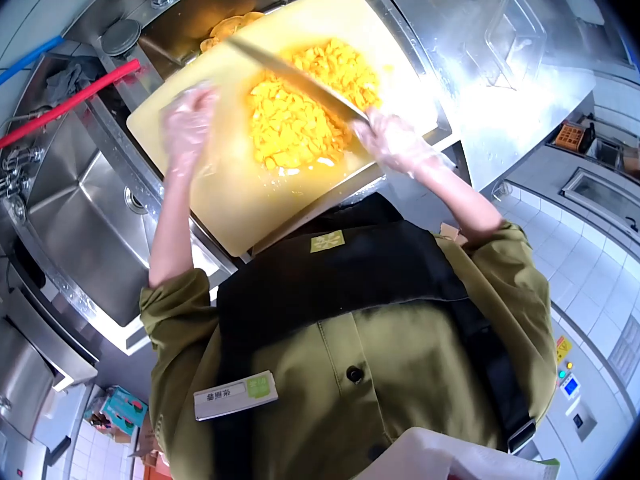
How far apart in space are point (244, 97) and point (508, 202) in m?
1.89

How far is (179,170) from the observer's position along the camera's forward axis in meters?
0.25

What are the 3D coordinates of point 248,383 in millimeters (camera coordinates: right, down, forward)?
(-53, 110, 160)

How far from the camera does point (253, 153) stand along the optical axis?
0.36 metres

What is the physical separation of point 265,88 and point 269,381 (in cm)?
36.6

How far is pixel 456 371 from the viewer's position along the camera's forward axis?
0.488 ft

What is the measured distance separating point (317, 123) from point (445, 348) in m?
0.33

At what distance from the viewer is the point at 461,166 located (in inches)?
18.47

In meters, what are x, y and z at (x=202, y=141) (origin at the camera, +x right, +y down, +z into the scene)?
(-0.140, -0.119, 0.255)

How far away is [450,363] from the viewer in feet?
0.51

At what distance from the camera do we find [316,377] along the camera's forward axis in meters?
0.17

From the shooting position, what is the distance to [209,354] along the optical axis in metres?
0.19

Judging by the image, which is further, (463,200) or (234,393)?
(463,200)

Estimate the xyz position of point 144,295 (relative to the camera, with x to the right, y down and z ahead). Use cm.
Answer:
(-22.8, 7.3, 25.7)

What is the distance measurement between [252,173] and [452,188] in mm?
298

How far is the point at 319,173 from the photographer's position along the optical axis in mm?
400

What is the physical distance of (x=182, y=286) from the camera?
27.0 cm

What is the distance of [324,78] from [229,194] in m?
0.24

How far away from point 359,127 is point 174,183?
0.25 meters
